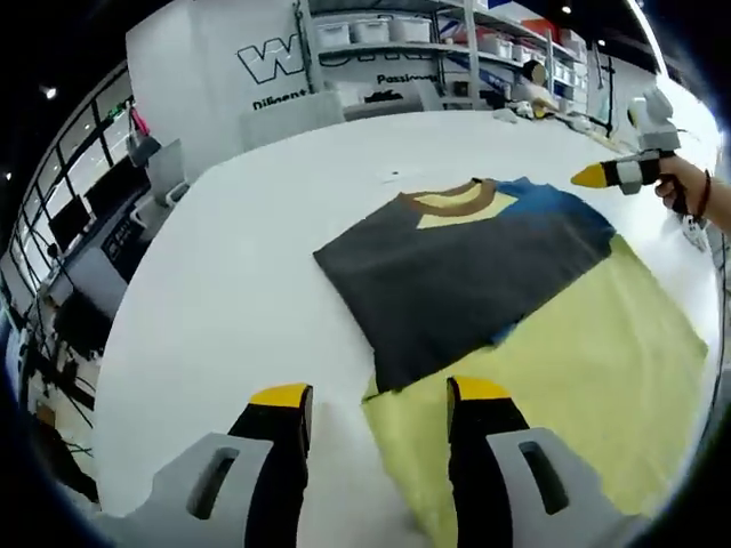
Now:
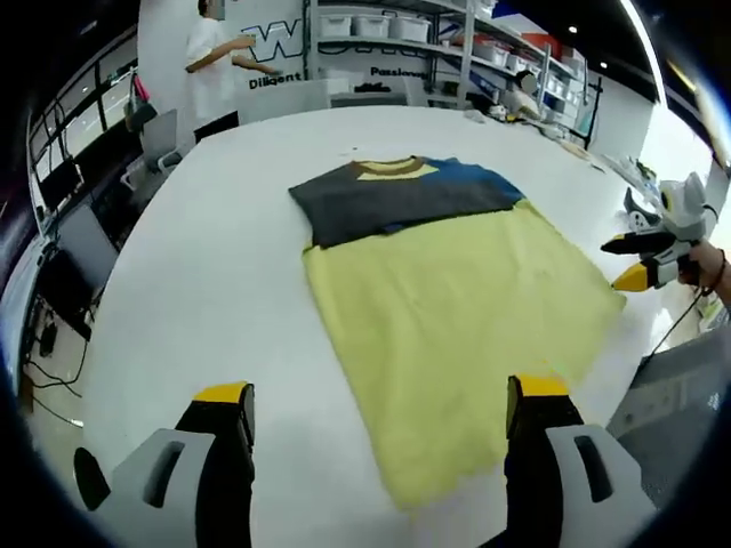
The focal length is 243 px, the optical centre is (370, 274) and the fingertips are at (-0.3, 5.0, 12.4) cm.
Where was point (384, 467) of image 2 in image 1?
out of view
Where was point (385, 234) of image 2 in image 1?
[492, 345]
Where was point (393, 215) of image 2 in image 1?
[497, 301]
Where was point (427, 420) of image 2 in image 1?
out of view
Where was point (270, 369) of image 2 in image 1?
out of view
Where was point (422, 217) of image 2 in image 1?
[535, 301]
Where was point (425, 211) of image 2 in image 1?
[534, 286]
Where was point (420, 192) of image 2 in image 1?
[513, 246]
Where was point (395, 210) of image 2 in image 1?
[496, 290]
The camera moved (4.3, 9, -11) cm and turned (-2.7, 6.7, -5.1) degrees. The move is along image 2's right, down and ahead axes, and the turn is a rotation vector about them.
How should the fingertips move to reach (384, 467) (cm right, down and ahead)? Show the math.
In image 1: out of view, so can't triangulate
Depth by eye ~ 11.7 cm
Right of the camera ~ 0.9 cm
Down from the camera ~ 12.2 cm
From the fingertips = (right, down, depth) - fingertips = (0.9, 12.2, 11.7) - (-0.3, 5.0, 12.4) = (1.2, 7.2, -0.7) cm
Between the fingers? no
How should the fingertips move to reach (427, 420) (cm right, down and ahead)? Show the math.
In image 1: out of view, so can't triangulate
Depth by eye ~ 13.8 cm
Right of the camera ~ 3.8 cm
Down from the camera ~ 9.8 cm
From the fingertips = (right, down, depth) - fingertips = (3.8, 9.8, 13.8) - (-0.3, 5.0, 12.4) = (4.1, 4.8, 1.4) cm
Between the fingers? no
